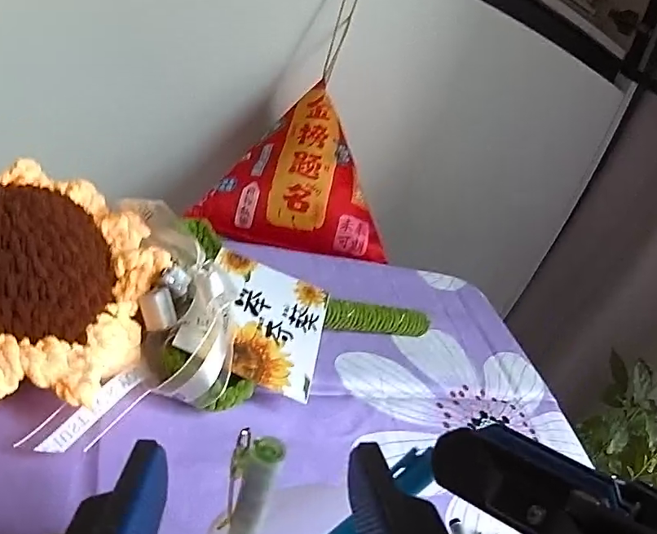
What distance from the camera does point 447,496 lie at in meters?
0.30

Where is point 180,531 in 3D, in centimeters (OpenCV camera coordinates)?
(-7.2, 13.2, 21.7)

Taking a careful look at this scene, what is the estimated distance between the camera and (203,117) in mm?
573

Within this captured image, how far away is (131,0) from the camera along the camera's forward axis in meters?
0.46

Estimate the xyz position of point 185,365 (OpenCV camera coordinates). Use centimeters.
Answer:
(-7.7, 5.3, 25.9)

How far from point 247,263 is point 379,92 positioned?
1.194 ft

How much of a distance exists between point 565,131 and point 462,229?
0.25 meters

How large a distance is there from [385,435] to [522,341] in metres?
0.77

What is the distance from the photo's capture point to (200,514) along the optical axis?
23.0 cm

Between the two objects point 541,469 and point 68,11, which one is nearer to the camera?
point 541,469

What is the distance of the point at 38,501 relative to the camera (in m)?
0.20

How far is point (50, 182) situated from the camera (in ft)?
1.08

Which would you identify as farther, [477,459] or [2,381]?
[2,381]

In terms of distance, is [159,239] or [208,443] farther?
[159,239]

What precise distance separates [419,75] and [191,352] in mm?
508

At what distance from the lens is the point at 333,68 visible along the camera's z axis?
58.6cm

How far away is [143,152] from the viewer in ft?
1.87
